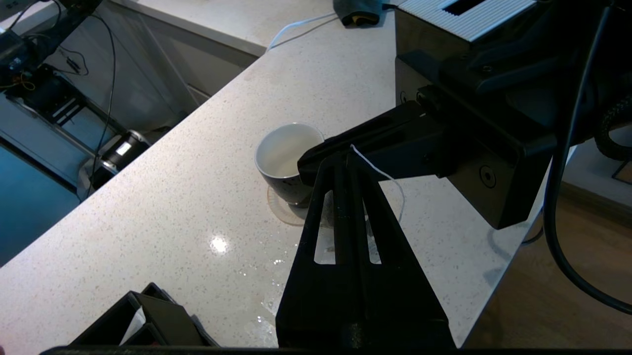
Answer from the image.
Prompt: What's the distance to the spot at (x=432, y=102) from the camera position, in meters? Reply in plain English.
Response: Seen from the camera, the spot at (x=432, y=102) lies at a depth of 0.156 meters.

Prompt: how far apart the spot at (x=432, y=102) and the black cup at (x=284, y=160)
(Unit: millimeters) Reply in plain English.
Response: The Euclidean distance from the spot at (x=432, y=102) to the black cup at (x=284, y=160) measures 272 millimeters.

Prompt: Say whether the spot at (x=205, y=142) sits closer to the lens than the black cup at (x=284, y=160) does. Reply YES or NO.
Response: NO

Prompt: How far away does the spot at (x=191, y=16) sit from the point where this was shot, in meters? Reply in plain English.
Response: The distance between the lens and the spot at (x=191, y=16) is 0.884 meters.

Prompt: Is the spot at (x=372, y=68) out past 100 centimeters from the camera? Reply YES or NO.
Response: NO

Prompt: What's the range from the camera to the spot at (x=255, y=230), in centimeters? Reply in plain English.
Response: The estimated depth of the spot at (x=255, y=230) from the camera is 45.9 centimeters.

